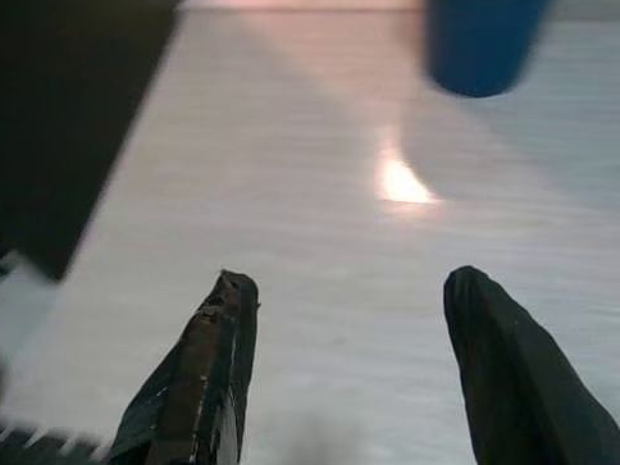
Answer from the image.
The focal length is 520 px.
Along the camera's viewing axis, pixel x=447, y=297 is 0.106 m out.
The scene depth at pixel x=461, y=67 is 1.028 m.
Looking at pixel x=537, y=212 and pixel x=355, y=414, the one further back is pixel x=537, y=212.
The direct distance between pixel x=461, y=67 and pixel x=537, y=212 works out to 0.320 m.
The camera is separated from pixel x=14, y=397 by 0.841 m.
Of pixel x=142, y=419 and pixel x=68, y=346, the camera is farther from pixel x=68, y=346.
